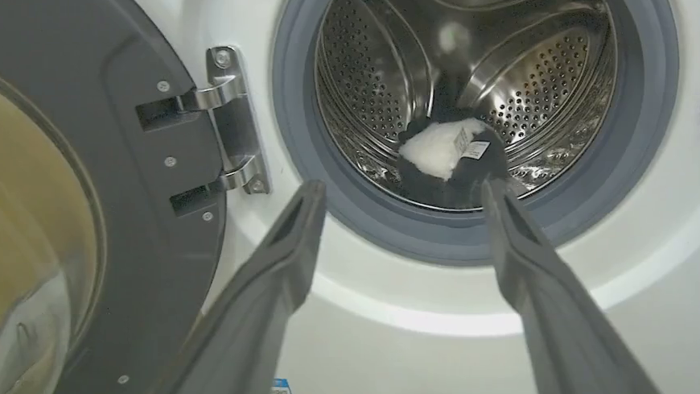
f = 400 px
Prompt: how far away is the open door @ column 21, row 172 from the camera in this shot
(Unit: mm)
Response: Roughly 240 millimeters from the viewpoint.

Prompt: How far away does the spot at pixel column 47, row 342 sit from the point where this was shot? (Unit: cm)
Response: Maybe 25.4 centimeters.

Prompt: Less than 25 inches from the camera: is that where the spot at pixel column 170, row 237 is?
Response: yes

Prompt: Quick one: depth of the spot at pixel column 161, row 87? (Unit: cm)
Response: It's 30.0 centimeters away.

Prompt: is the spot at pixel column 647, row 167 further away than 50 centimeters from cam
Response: no

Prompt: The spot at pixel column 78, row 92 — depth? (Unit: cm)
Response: It's about 27.5 centimeters away.

